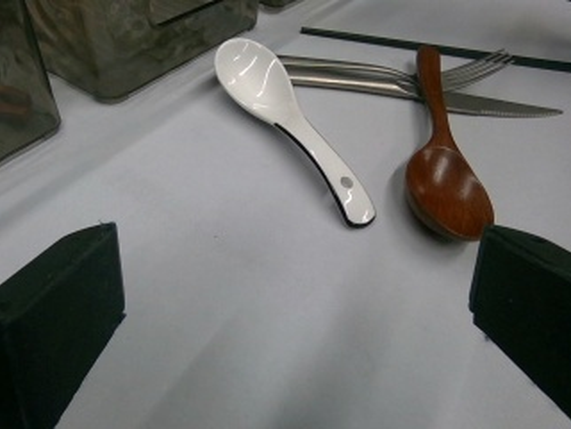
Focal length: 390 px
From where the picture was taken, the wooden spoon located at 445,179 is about 7.4 inches away.
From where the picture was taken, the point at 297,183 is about 7.5 inches away.
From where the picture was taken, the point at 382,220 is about 7.3 inches away.
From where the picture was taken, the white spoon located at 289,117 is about 8.1 inches away.
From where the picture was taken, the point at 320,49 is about 11.3 inches away.
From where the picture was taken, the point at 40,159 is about 6.8 inches away.
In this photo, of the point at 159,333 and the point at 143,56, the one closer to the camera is the point at 159,333.
